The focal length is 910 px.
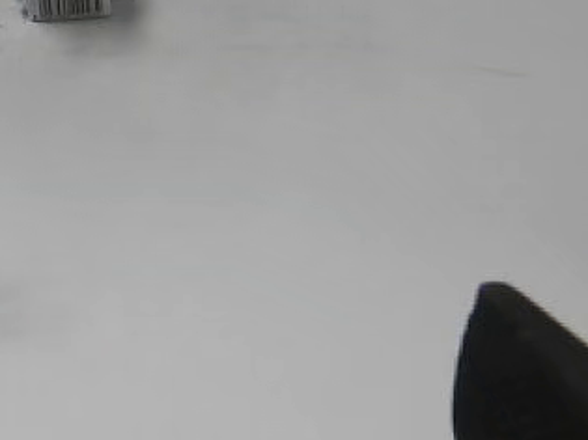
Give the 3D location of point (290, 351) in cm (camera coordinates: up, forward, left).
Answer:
(-5.1, 35.8, 0.2)

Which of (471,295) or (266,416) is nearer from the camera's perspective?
(266,416)

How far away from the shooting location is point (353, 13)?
0.48 m

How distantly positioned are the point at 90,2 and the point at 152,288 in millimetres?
157

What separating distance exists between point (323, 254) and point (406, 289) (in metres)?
0.04

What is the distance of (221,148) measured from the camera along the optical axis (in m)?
0.41

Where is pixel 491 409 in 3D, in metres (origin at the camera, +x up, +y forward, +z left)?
(-0.022, 0.111, -0.023)

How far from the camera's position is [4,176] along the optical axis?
38.7cm

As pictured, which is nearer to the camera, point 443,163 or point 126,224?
point 126,224

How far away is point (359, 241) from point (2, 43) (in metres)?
0.20

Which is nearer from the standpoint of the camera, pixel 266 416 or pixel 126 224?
pixel 266 416

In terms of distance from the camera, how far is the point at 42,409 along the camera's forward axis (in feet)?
1.09

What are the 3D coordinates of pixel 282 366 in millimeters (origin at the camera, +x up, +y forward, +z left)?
(-56, 354, 4)

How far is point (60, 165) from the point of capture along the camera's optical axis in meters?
0.39

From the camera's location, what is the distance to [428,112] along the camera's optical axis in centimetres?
44.2

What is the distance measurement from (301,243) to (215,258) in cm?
3.7

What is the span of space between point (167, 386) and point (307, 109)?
15.6cm

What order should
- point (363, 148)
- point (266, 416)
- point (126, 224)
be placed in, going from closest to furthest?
point (266, 416)
point (126, 224)
point (363, 148)

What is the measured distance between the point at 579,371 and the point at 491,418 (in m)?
0.02

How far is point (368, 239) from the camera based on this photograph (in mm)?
394

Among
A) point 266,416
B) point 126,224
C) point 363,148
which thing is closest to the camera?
point 266,416

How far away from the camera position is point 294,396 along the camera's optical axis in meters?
0.35

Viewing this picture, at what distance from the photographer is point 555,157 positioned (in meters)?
0.44
